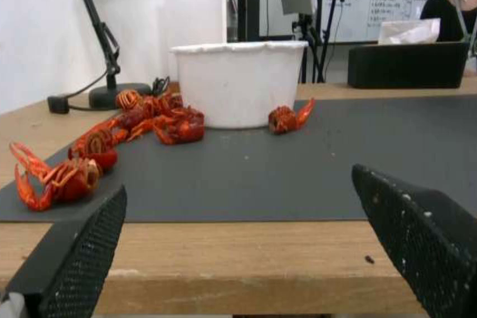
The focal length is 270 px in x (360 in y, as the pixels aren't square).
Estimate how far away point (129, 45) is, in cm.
76.2
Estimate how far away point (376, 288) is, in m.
0.157
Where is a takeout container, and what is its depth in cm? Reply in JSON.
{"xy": [234, 83], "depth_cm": 37.3}
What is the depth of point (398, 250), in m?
0.090
